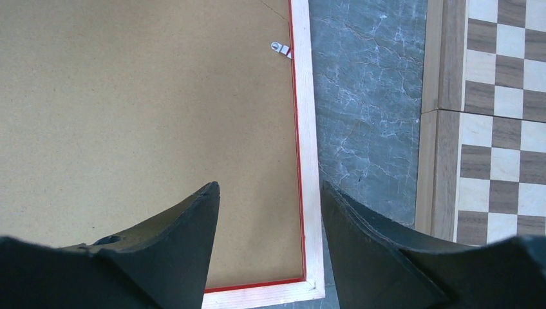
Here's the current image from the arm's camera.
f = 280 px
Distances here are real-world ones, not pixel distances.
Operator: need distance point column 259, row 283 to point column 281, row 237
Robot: That's roughly 4 centimetres.
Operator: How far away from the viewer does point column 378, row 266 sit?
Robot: Depth: 7 centimetres.
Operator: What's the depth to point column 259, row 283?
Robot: It's roughly 23 centimetres from the lens.
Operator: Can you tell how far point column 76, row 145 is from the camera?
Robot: Somewhere near 22 centimetres.
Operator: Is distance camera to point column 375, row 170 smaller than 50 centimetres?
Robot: Yes.
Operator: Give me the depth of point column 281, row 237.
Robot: Around 24 centimetres.
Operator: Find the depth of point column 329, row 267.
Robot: 25 centimetres from the camera.
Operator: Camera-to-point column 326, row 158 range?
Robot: Depth: 26 centimetres.
